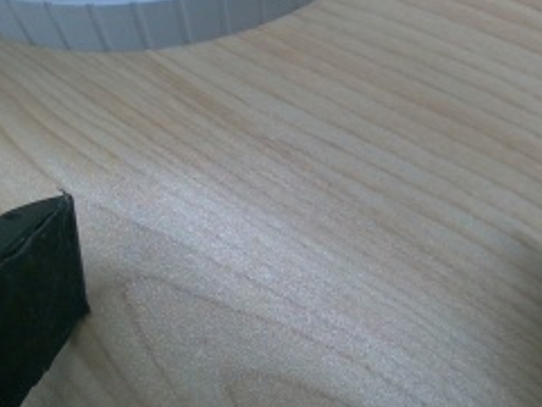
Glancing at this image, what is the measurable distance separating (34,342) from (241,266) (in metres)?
0.04

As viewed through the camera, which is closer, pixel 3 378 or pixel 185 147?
pixel 3 378

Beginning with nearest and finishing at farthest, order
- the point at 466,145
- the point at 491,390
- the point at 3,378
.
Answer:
the point at 3,378
the point at 491,390
the point at 466,145

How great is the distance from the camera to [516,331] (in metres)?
0.09

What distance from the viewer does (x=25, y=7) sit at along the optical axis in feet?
0.37

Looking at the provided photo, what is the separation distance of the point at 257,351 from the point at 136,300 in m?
0.03

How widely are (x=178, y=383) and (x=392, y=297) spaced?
0.04 metres

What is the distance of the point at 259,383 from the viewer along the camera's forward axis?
0.298ft

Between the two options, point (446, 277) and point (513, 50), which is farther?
point (513, 50)

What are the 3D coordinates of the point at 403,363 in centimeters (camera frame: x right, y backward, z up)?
(2.5, -9.2, -3.0)

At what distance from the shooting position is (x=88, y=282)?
99 mm

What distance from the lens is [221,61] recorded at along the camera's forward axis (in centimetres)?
12.2

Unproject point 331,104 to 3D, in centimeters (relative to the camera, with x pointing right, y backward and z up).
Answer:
(1.4, -11.6, 2.4)

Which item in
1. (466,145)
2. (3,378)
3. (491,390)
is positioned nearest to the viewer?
(3,378)

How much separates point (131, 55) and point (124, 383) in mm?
78

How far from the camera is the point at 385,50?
12.3 cm

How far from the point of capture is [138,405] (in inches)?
3.53

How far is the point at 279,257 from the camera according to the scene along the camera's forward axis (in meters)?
0.10

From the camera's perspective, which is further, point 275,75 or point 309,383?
point 275,75

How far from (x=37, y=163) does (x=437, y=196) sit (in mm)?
90

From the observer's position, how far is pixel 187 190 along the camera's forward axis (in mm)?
107

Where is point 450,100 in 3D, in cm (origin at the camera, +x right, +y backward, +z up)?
(4.3, -11.6, 2.5)

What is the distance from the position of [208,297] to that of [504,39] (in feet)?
0.32
